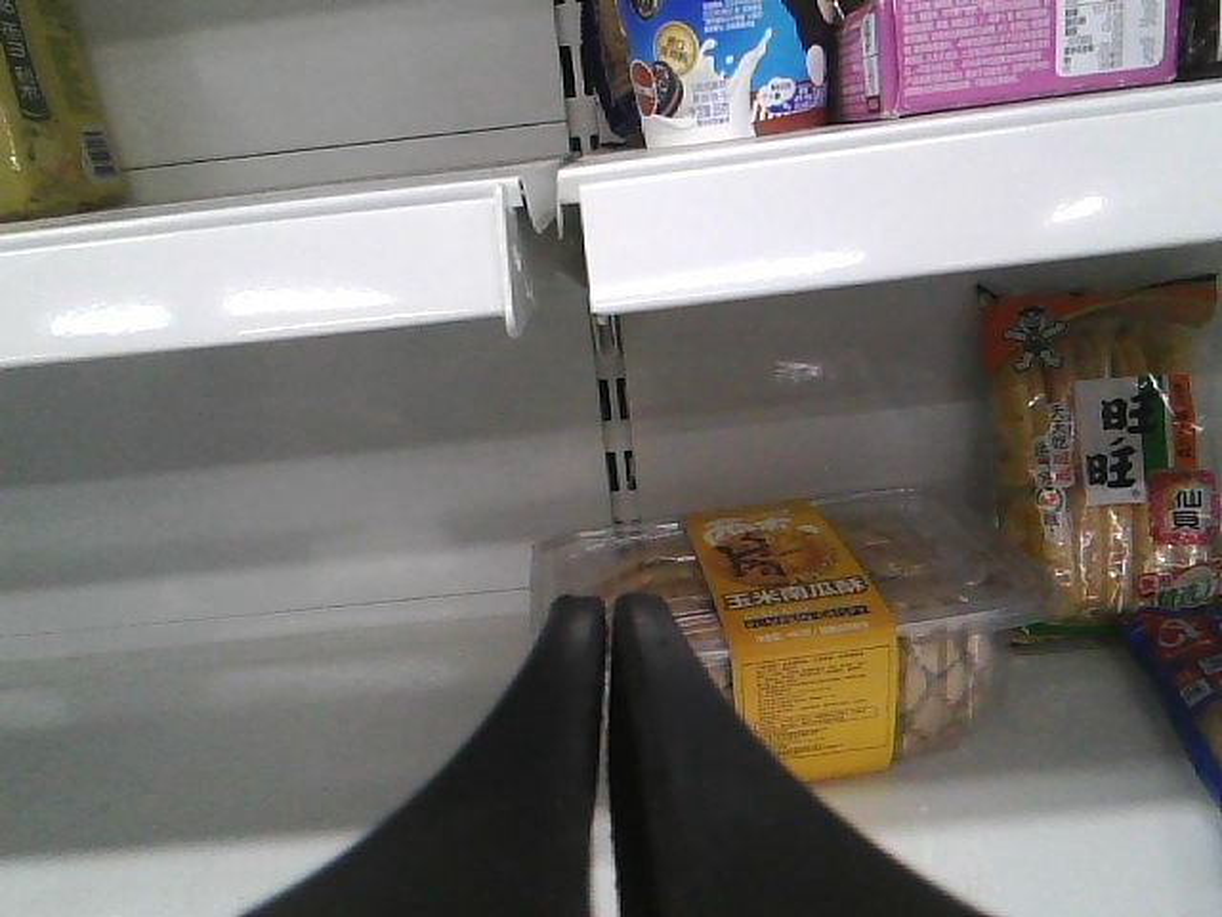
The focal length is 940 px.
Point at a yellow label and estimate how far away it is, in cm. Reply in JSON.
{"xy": [808, 625], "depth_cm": 40.9}
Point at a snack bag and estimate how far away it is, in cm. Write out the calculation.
Position in the image: (1104, 482)
Edges: (1097, 295), (1119, 611)
Size in pixels = sqrt((1119 - 1097)^2 + (611 - 295)^2) = 317 px
True size: about 17.2 cm
Distance = focal length * true size / size in pixels = 940 * 17.2 / 317 = 51.0 cm
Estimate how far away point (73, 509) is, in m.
0.623
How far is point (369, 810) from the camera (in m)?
0.468
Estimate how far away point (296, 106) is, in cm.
54.1
